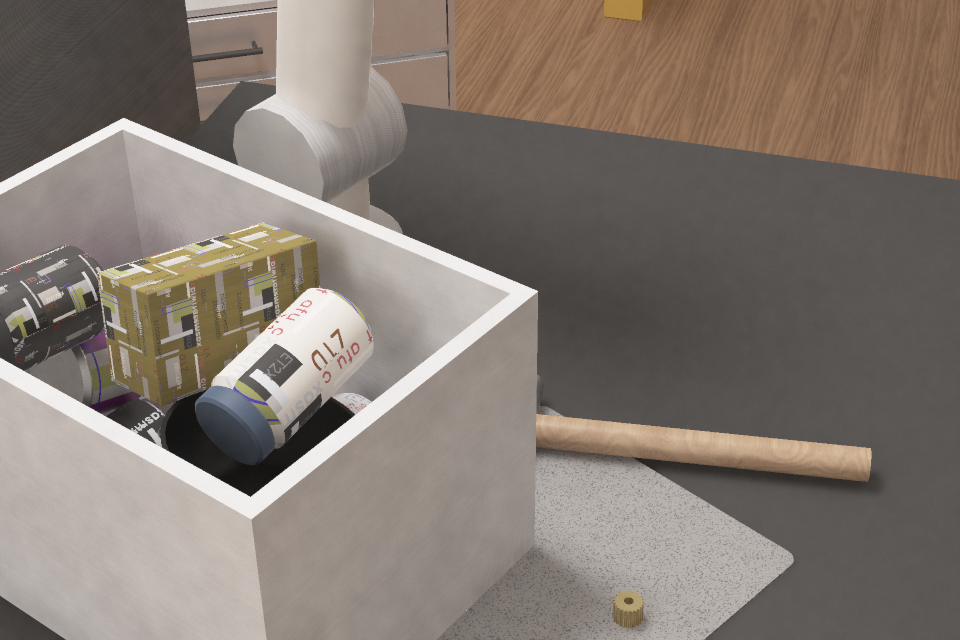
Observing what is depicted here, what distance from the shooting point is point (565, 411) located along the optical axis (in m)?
1.266

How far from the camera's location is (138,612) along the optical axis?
985 millimetres

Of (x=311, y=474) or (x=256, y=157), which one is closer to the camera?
(x=311, y=474)

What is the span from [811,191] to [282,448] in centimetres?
68.3

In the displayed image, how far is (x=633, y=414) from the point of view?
1262 mm

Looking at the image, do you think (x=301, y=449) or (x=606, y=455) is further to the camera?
(x=606, y=455)

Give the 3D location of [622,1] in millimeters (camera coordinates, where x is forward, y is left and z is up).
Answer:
(3899, -346, 772)

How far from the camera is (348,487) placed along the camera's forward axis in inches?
35.97

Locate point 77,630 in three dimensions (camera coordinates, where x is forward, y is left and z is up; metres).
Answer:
(1.055, 0.264, -0.204)

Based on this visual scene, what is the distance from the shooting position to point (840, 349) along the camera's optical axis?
132.8 centimetres

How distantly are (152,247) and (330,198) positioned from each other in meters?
0.158

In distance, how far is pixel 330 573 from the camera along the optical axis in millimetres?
931

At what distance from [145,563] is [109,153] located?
0.365 m

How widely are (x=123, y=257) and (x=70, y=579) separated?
30.1 centimetres

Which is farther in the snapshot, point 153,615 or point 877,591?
point 877,591

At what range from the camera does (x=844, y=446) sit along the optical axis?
1.189m

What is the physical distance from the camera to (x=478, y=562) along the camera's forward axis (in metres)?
1.081
